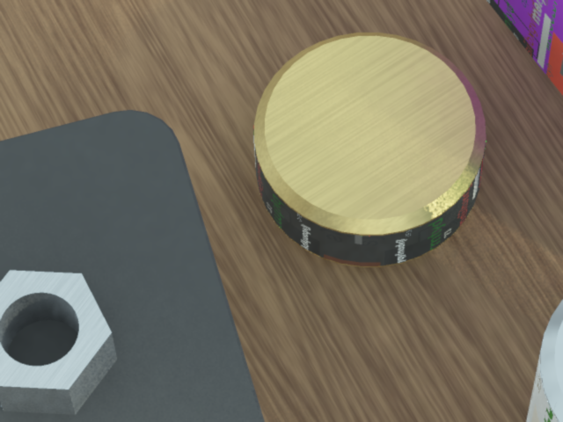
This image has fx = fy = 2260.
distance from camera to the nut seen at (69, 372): 677 mm
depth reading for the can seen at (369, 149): 818 mm
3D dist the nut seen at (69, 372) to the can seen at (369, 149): 184 mm
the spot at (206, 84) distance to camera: 872 mm
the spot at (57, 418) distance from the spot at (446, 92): 216 mm
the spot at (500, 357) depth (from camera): 817 mm
